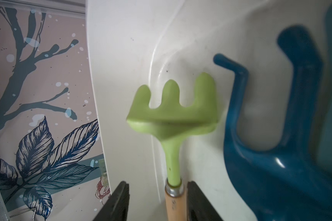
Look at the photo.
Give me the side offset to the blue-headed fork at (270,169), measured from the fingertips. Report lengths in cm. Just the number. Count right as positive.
+6.4
